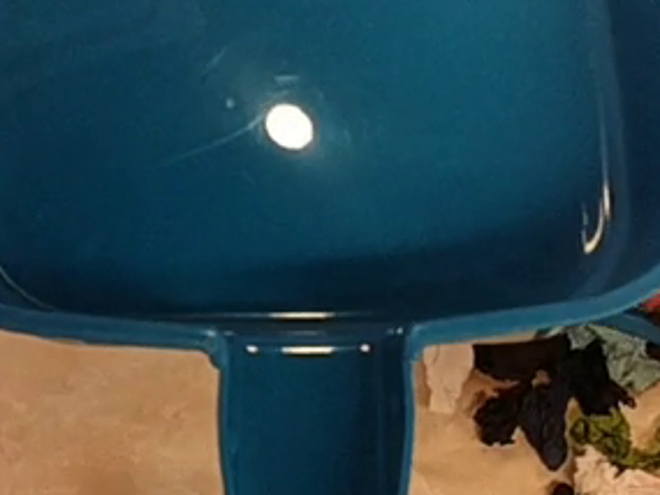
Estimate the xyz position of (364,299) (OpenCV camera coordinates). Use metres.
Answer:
(0.005, 0.007, 0.118)

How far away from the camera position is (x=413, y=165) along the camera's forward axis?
0.123m

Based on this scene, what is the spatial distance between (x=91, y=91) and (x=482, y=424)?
0.350 m

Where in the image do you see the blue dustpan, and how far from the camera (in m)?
(290, 102), 0.123 m

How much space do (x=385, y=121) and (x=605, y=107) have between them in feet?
0.121

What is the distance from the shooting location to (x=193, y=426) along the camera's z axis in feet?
1.295

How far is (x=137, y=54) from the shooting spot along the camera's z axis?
0.401ft

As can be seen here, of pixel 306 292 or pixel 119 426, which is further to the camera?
pixel 119 426

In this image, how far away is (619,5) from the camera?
12.9 centimetres

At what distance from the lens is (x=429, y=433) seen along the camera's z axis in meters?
0.422

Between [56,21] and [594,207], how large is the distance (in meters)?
0.090

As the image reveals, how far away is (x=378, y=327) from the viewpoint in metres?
0.087

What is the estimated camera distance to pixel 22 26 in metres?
0.121

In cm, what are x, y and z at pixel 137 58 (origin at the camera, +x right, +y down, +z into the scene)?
(-3.0, -2.9, 12.2)

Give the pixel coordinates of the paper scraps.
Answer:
(649, 484)

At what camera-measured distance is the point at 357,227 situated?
0.120 m

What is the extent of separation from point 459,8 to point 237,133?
43 millimetres

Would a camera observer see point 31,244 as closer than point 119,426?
Yes
